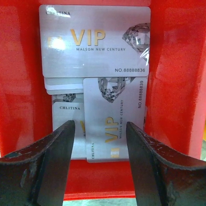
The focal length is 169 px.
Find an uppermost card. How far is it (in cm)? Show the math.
Position in the image: (112, 116)
Edge pixels: (84, 120), (143, 118)
Apparent size = sqrt((143 - 84)^2 + (120 - 118)^2) = 59 px
True size: about 5.4 cm
Depth = focal length * true size / apparent size = 169 * 5.4 / 59 = 15.5 cm
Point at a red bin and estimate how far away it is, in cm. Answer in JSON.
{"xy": [12, 77], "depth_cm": 10.1}
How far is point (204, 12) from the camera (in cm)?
8.2
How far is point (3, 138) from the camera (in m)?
0.093
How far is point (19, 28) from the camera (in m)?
0.110
